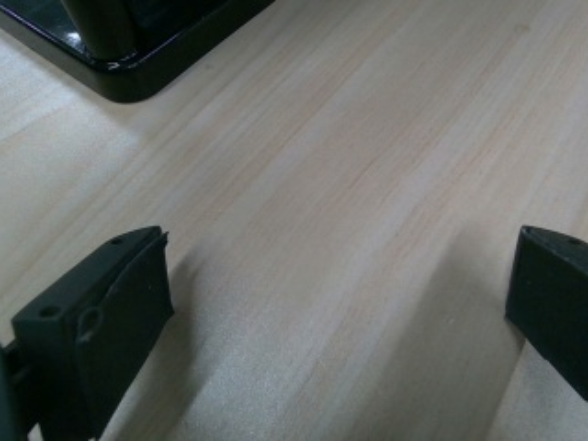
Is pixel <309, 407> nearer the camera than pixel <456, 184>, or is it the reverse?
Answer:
pixel <309, 407>
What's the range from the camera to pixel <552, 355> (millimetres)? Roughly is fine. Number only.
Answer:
77
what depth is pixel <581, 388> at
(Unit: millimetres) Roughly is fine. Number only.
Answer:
70
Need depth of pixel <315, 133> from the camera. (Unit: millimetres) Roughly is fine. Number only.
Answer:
126
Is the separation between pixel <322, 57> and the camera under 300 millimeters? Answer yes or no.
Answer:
Yes.
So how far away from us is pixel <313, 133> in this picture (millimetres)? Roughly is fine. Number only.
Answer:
126
